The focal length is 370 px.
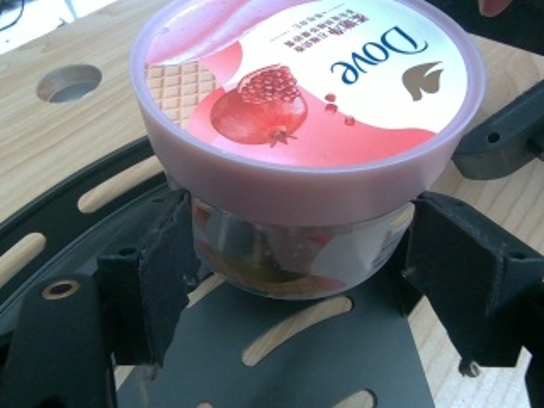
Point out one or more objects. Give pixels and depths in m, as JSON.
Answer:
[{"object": "jar", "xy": [308, 94], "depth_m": 0.084}]

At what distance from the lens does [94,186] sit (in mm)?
183

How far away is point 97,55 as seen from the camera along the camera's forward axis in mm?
310

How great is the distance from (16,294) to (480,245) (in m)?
0.20

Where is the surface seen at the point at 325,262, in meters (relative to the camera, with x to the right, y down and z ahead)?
(0.014, 0.015, 0.097)

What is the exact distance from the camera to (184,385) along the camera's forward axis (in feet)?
0.50

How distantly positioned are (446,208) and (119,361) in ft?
0.24

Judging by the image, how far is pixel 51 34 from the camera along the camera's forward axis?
1.094ft

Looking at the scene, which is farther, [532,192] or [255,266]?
[532,192]

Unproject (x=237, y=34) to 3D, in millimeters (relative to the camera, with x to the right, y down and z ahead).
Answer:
(-9, -45, 97)

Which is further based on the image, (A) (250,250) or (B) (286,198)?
(A) (250,250)

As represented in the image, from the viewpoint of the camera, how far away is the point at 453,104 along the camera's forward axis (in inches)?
3.29

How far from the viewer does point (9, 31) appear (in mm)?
1583

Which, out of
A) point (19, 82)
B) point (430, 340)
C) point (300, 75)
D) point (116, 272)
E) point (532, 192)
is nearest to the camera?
point (116, 272)

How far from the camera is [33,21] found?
162.9cm

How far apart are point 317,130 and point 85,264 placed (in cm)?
15.8

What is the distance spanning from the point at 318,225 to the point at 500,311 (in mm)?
37

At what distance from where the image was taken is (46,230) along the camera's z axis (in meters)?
0.18
